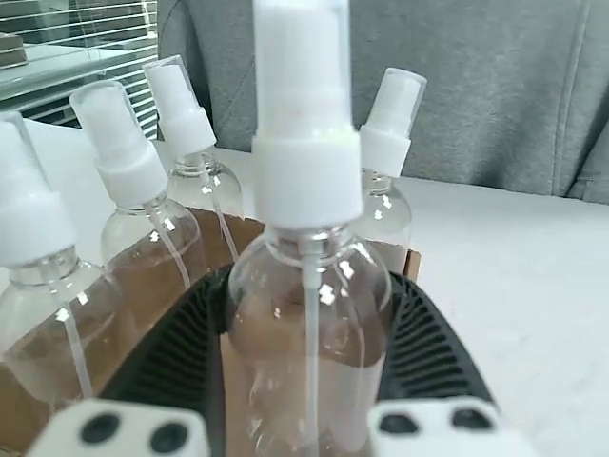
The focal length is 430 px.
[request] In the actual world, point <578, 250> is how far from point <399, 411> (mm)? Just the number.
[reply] 333
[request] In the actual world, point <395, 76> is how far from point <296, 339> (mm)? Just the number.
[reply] 121
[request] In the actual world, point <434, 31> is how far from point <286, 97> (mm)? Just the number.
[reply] 307
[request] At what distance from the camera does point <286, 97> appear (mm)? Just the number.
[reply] 90
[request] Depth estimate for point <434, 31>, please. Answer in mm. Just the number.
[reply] 348
